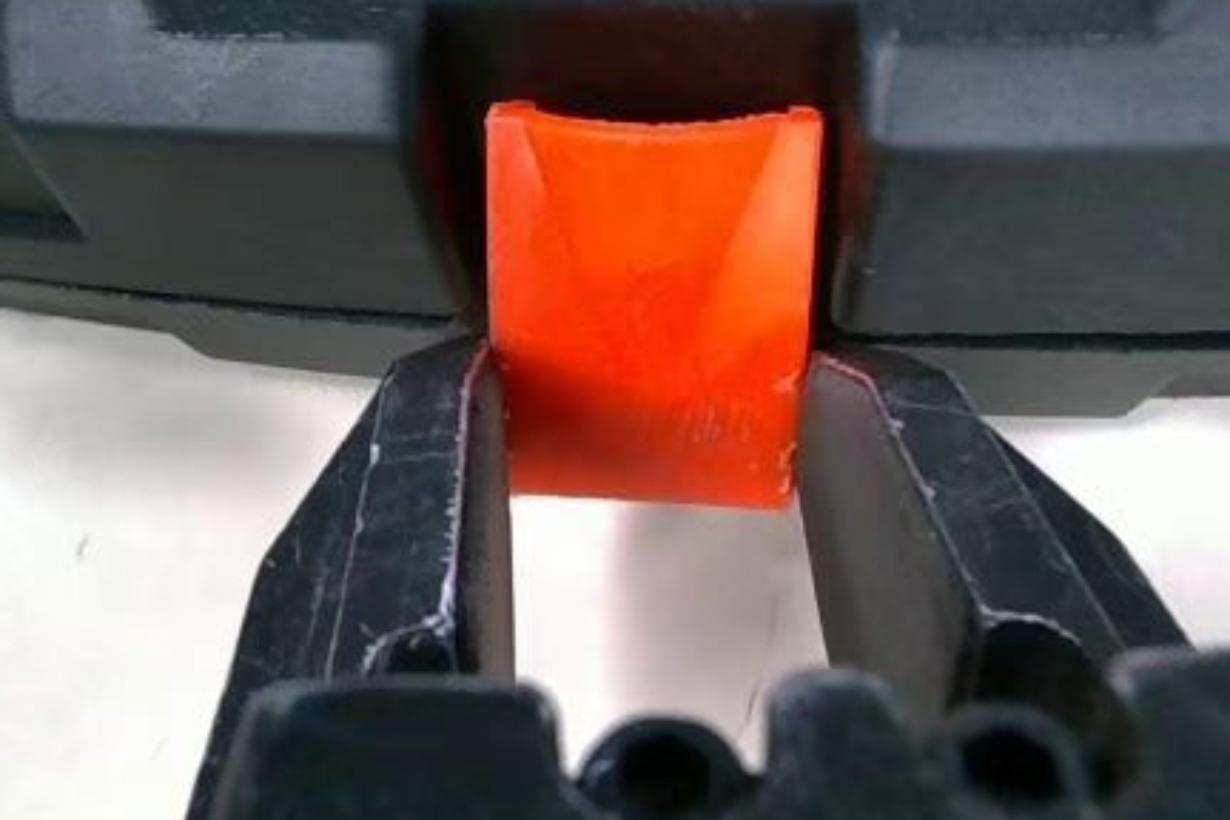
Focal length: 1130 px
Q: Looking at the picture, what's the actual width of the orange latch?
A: 1.1 inches
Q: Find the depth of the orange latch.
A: 3.9 inches
